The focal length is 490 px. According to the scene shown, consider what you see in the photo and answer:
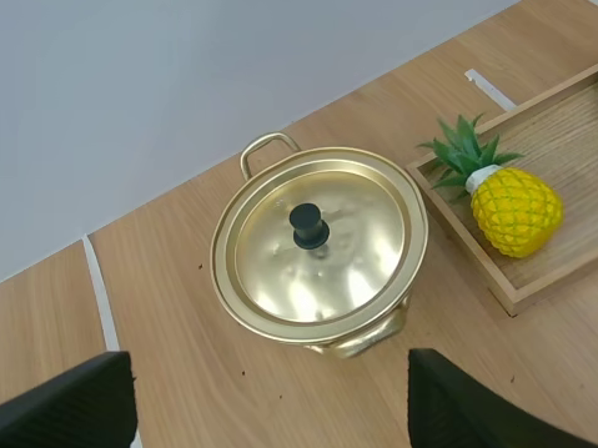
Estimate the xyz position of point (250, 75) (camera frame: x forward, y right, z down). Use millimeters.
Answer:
(486, -48, -146)

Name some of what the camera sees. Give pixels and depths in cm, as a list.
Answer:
- black knob [310, 224]: 34.3 cm

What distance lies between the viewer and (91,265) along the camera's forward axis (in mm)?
518

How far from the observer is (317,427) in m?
0.362

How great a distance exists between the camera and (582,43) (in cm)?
49.3

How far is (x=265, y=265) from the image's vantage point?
368mm

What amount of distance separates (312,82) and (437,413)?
47.1cm

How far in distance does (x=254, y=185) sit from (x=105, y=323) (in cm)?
20.5

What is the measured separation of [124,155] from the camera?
0.492 m

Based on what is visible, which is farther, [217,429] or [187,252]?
[187,252]

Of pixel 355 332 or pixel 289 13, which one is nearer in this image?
pixel 355 332

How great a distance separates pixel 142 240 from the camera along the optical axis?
1.696 feet

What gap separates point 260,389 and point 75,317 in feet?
0.711

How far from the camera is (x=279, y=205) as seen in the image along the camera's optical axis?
39.7cm

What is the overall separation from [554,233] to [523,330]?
85mm

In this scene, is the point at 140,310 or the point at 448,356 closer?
the point at 448,356

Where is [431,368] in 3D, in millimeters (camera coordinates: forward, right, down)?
(97, 27, 30)

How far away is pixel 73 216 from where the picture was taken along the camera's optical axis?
51.9 cm
